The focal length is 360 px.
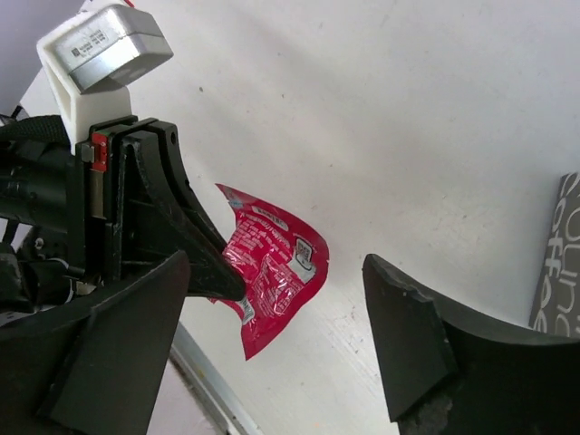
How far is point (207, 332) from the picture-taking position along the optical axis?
0.40m

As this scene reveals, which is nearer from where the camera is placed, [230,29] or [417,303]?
[417,303]

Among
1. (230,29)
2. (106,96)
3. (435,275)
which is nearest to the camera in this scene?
(106,96)

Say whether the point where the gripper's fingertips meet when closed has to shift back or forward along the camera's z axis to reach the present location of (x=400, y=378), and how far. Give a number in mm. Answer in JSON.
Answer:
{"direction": "back", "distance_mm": 45}

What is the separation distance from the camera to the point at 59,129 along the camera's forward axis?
0.20 m

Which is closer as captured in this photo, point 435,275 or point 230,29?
point 435,275

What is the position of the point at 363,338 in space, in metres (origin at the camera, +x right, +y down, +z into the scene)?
(0.070, 0.110, 0.336)

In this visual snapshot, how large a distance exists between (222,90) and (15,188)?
0.26 m

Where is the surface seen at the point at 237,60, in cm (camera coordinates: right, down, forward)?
(-6.0, -18.5, 40.2)

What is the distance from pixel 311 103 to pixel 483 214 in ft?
0.65

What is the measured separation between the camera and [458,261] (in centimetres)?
31.2

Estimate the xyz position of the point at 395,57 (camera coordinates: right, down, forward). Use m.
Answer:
(0.102, -0.160, 0.340)

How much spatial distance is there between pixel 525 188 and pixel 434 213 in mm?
74

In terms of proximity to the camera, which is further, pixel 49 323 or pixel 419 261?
pixel 419 261

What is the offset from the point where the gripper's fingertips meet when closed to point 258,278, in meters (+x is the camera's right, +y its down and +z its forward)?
(-0.014, 0.020, 0.083)

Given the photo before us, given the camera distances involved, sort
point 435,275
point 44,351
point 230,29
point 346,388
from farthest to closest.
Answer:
point 230,29 > point 346,388 > point 435,275 > point 44,351

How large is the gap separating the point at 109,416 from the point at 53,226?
0.16m

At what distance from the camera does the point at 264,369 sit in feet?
1.21

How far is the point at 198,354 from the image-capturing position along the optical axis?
1.314ft

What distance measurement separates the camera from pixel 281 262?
22.8 cm

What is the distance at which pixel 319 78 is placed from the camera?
1.203ft

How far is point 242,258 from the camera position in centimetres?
23.7

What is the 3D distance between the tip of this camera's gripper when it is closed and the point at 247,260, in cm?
9.0

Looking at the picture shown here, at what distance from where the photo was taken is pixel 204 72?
1.368ft

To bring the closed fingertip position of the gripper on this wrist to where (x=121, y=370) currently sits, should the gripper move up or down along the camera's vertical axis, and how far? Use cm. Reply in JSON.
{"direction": "down", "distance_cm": 2.2}

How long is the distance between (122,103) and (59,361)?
173mm

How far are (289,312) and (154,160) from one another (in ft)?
0.40
